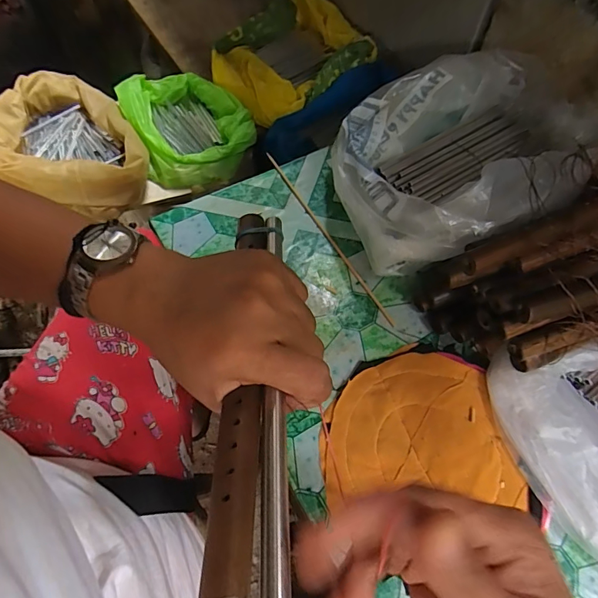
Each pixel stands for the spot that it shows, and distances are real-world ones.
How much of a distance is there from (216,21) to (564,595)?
3.189ft

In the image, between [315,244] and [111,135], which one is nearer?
[315,244]

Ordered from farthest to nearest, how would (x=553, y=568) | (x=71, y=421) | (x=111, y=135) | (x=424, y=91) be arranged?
(x=111, y=135)
(x=424, y=91)
(x=71, y=421)
(x=553, y=568)

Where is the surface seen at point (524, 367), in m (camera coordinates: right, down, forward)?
(0.179, 0.054, 0.333)

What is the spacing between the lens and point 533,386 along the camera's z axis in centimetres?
32.8

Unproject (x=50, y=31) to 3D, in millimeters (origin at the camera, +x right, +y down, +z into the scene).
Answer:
(-583, -627, 981)

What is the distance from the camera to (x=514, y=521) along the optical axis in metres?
0.172

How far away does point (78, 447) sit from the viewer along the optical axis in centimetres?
40.1

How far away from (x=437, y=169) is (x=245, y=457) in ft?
1.177

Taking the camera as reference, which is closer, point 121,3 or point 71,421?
point 71,421

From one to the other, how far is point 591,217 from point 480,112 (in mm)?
213

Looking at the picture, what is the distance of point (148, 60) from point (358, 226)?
107.4cm

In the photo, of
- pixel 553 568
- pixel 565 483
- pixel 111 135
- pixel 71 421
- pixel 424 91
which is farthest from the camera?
pixel 111 135

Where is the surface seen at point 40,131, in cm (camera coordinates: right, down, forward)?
(-40.3, -26.1, 65.2)

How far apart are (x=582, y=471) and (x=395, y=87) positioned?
0.403m

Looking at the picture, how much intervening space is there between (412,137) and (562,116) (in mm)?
163

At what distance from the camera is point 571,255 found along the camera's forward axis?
13.20 inches

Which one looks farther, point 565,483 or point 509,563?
point 565,483

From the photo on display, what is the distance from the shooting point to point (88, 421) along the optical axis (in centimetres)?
41.3

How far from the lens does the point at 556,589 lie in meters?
0.158

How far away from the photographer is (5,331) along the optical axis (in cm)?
98.6

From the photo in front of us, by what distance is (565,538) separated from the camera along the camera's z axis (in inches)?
12.47

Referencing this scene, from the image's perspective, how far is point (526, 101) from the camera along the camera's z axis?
0.485 m
